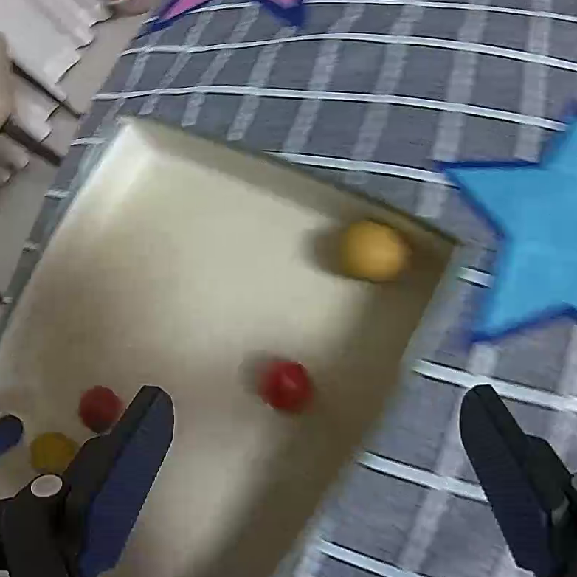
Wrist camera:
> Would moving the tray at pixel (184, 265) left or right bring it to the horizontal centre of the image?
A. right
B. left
A
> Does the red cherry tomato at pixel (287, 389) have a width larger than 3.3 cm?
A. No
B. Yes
A
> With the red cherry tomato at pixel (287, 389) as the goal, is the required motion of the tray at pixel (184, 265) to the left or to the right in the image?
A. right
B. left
A
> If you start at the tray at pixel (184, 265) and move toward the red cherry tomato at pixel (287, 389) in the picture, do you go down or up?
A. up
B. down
B
